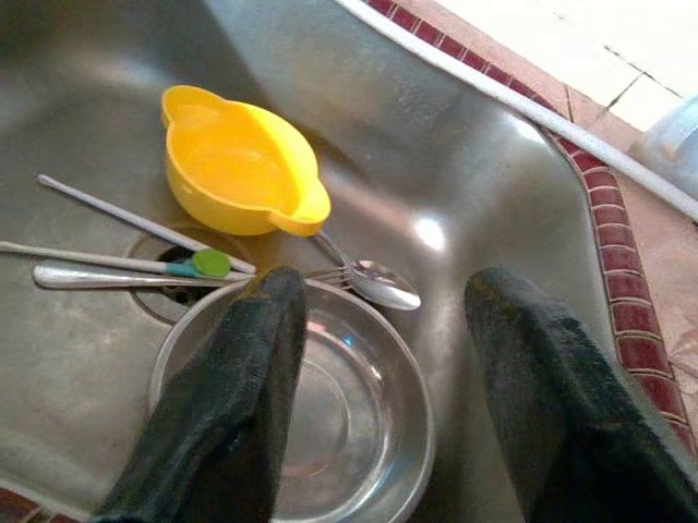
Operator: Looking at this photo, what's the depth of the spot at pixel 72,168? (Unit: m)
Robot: 0.292 m
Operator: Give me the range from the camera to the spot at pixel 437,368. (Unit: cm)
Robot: 29.7 cm
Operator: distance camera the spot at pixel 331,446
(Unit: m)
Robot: 0.258 m
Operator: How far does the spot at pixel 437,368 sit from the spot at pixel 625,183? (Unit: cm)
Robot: 17.3 cm
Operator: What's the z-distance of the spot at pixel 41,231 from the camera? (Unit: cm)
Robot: 26.1 cm
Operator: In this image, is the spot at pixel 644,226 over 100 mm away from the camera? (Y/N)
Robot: Y
